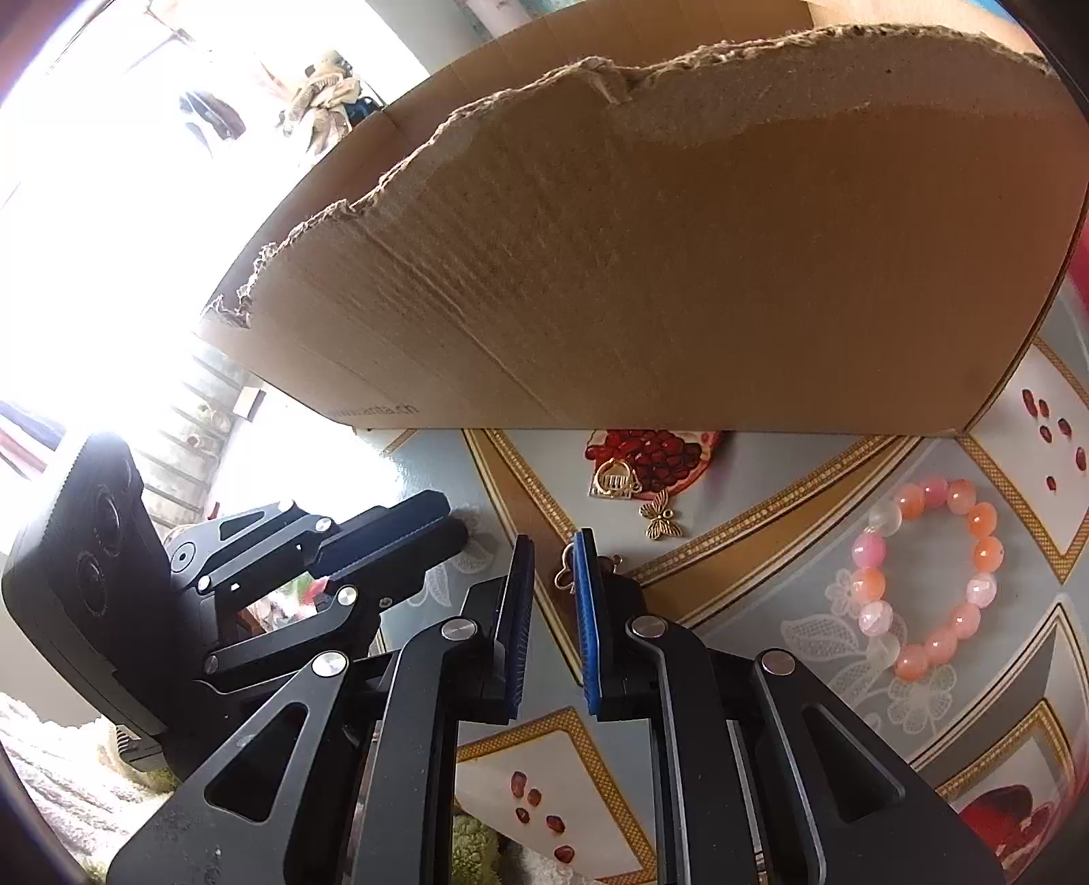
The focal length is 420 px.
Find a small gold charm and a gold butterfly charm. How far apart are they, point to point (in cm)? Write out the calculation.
Small gold charm: pixel (614, 480), depth ≈ 13.8 cm
Gold butterfly charm: pixel (655, 511), depth ≈ 12.6 cm
Difference across the image ≈ 1.5 cm
Depth difference = 13.8 - 12.6 = 1.2 cm
Distance = sqrt(difference across the image^2 + depth difference^2) = sqrt(1.5^2 + 1.2^2) = 1.9 cm
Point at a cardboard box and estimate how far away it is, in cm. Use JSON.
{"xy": [837, 222], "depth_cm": 4.7}
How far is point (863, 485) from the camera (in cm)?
9.8
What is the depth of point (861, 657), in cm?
7.9
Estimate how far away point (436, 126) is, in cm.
23.3
